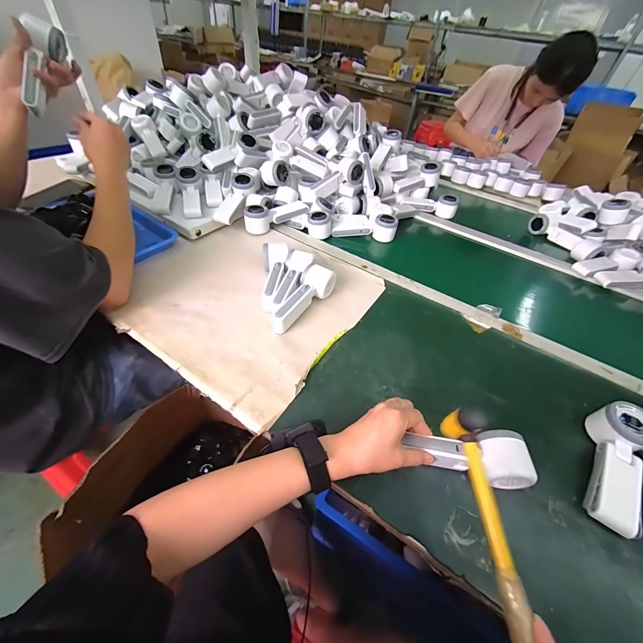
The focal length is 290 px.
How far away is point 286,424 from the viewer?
1.318 feet

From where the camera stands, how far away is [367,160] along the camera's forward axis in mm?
804

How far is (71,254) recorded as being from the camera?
408 millimetres

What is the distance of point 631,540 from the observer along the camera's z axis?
335mm

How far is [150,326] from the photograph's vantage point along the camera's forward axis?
0.50 meters

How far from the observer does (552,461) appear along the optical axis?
1.309 ft

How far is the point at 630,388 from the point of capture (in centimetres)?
49.2

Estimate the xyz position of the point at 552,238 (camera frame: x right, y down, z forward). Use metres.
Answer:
(0.668, -0.239, 0.833)

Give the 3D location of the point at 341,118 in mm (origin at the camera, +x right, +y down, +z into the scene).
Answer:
(63, -637, 906)

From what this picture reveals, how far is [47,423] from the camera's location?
51.3cm

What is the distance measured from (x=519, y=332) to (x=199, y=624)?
691mm

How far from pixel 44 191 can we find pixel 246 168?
1.755 ft

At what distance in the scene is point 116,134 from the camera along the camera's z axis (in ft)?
1.77

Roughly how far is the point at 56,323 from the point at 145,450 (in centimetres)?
53.8

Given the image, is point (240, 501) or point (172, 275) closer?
point (240, 501)

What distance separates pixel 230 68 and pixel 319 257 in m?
0.79

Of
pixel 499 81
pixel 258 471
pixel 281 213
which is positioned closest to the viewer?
pixel 258 471

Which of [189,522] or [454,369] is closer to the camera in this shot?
[189,522]

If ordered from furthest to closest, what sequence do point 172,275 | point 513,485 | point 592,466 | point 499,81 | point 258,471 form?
1. point 499,81
2. point 172,275
3. point 592,466
4. point 513,485
5. point 258,471

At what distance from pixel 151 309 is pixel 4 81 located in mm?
539

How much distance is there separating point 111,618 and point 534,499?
0.43 metres

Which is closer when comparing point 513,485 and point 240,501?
point 240,501

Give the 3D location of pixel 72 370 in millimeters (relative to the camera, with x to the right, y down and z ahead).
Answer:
(-480, 93, 555)
